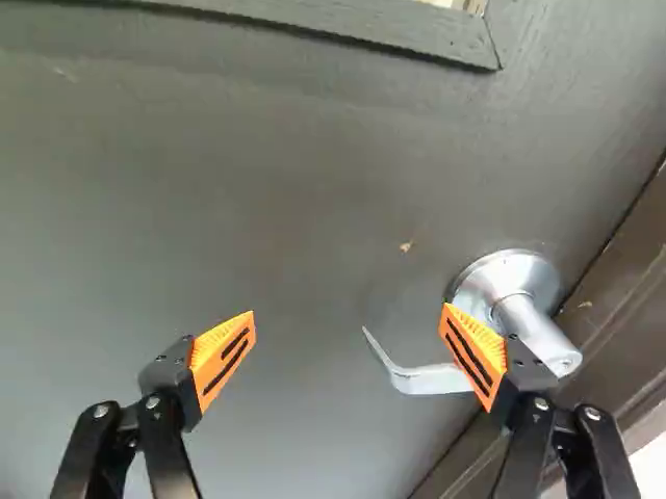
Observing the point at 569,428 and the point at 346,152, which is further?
the point at 346,152

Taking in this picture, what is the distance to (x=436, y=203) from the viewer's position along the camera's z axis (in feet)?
0.600

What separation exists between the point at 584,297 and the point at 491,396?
0.152 m

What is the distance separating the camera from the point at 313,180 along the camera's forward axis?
0.177 metres

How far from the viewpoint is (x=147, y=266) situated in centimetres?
20.9

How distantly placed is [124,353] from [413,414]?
0.335 m

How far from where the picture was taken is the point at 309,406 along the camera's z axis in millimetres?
301

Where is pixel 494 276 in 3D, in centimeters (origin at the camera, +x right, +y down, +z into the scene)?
(12.3, 1.2, 19.9)

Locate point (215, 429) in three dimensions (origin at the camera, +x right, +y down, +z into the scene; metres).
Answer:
(-0.166, 0.221, 0.322)

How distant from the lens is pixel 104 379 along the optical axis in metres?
0.277

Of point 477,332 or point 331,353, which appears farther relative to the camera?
point 331,353

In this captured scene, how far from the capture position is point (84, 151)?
0.167 m

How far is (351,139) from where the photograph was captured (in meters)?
0.165

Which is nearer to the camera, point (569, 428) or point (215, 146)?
point (569, 428)

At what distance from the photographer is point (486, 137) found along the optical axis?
16.3cm

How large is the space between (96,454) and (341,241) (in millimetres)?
167

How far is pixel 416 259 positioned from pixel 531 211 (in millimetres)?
91
